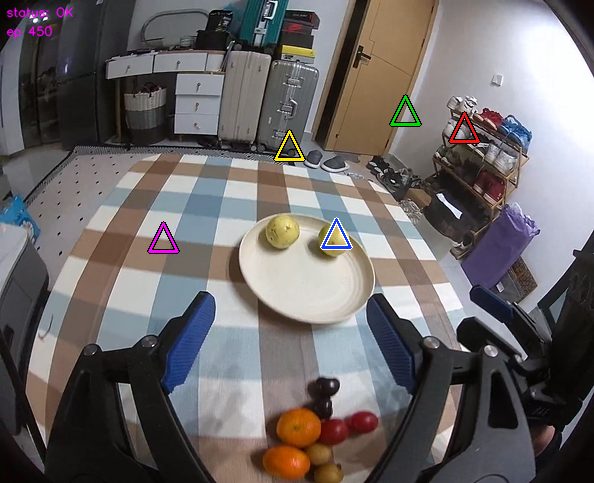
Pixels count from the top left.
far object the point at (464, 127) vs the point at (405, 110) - the point at (405, 110)
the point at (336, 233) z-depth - 34.3 cm
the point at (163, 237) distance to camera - 31.3 cm
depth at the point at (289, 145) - 194.9 cm
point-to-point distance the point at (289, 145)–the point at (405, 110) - 183.8 cm
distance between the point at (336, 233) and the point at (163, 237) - 26.8 cm
